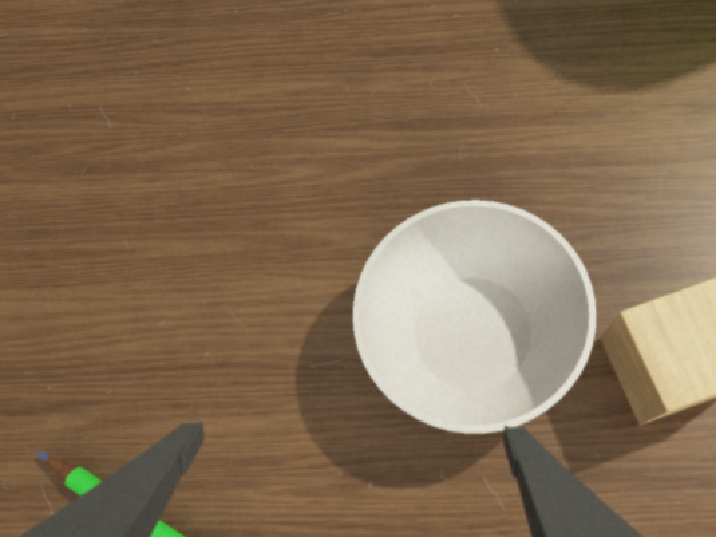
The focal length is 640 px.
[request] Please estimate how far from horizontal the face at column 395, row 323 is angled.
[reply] 44 deg
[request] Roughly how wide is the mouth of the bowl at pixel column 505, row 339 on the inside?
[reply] 83 millimeters
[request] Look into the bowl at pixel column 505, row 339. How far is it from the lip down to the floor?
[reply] 32 millimeters
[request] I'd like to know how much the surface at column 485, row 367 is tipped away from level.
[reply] 0 deg
